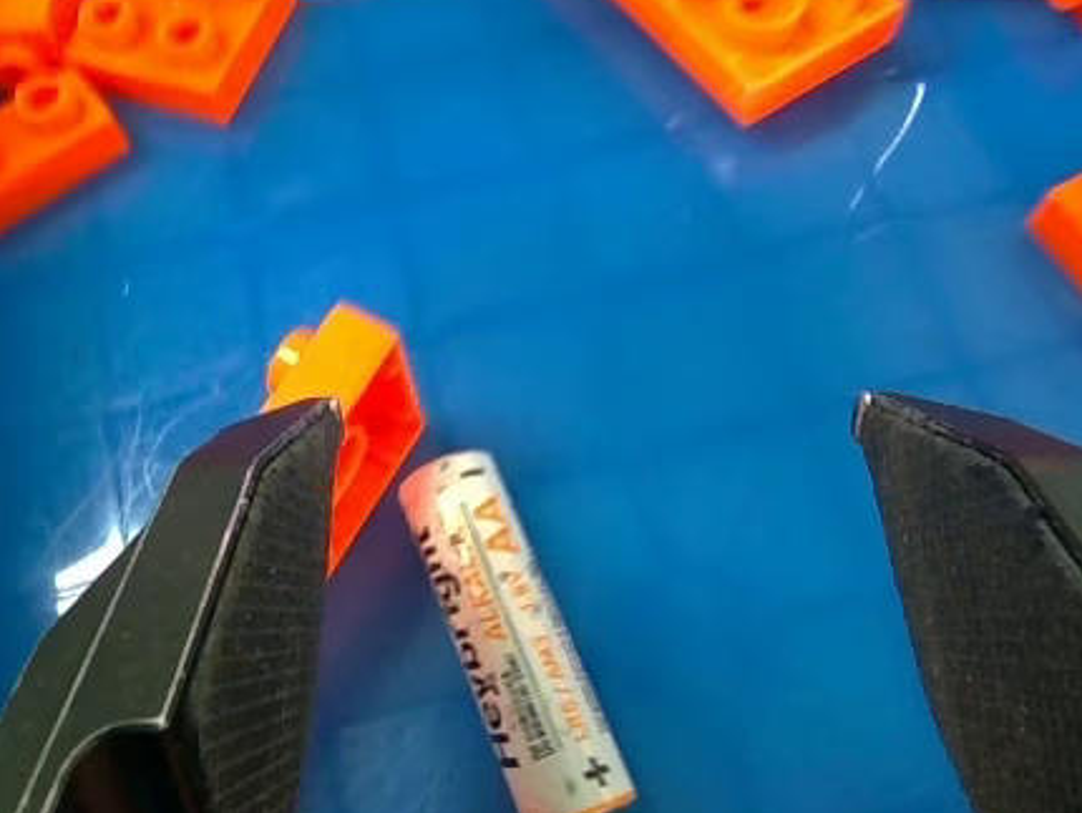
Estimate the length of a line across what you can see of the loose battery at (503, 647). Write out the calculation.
True span ≈ 1.4 cm
Edge pixels: (462, 663), (565, 624)
Span in the image = √((565 − 462)² + (663 − 624)²) = 110 px
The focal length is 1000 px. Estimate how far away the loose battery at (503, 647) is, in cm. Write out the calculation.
Depth = focal length × true span ÷ span in the image = 1000 × 1.4 ÷ 110 = 12.7 cm
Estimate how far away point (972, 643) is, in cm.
8.0
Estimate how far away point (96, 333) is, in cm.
15.7
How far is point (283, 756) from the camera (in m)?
0.078
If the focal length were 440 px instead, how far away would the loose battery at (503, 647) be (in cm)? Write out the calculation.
Depth = focal length × true span ÷ span in the image = 440 × 1.4 ÷ 110 = 5.6 cm
